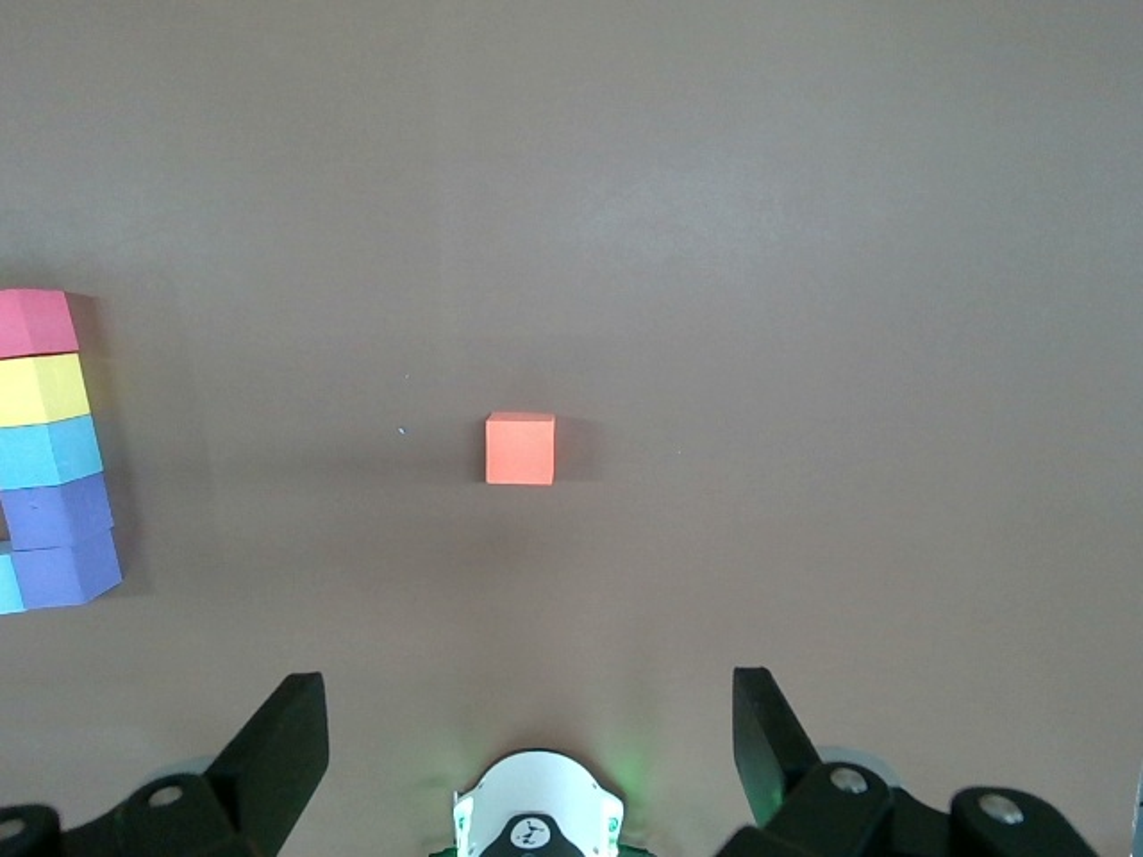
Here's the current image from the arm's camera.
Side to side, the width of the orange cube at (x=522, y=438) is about 6.1 centimetres.
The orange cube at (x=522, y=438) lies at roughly 64.2 centimetres from the camera.
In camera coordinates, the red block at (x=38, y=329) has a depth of 64.1 centimetres.
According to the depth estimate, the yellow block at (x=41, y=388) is 64.0 centimetres from the camera.
